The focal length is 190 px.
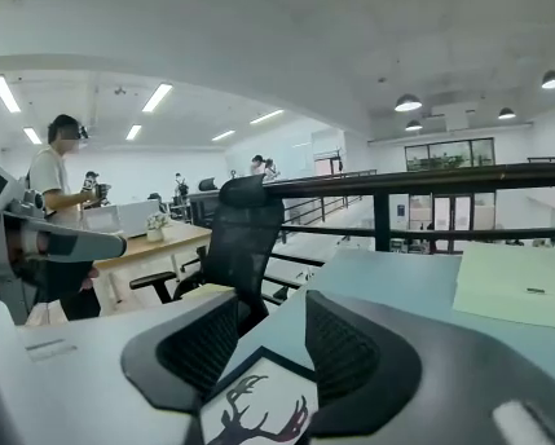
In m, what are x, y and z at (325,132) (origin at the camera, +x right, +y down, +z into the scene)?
(1.333, -2.442, 4.917)

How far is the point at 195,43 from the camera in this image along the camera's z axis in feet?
4.446

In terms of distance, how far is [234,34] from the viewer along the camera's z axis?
159.6 cm

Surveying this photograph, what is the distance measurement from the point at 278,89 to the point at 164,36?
1613 millimetres

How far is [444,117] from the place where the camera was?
408.2 cm

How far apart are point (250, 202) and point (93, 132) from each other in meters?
5.785

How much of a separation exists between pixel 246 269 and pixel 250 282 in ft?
0.208

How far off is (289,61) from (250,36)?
30.93 inches

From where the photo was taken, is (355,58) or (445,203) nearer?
(355,58)

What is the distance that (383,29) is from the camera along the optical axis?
6.795ft

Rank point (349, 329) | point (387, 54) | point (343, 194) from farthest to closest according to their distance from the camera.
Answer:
point (387, 54) → point (343, 194) → point (349, 329)

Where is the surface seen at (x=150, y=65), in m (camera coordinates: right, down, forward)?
(-1.085, -1.305, 1.150)

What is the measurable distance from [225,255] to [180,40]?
197.0cm

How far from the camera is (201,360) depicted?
72mm

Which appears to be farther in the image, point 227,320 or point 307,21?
point 307,21

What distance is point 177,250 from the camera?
1081 millimetres

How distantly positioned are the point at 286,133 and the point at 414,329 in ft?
18.892

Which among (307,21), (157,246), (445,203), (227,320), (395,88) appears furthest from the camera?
(445,203)

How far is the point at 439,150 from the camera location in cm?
471.6

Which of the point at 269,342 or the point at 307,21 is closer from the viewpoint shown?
the point at 269,342

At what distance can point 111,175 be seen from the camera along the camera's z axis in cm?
411.6

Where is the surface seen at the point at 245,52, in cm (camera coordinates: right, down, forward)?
(-37.9, -200.3, 178.4)

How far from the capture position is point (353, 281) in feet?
1.589
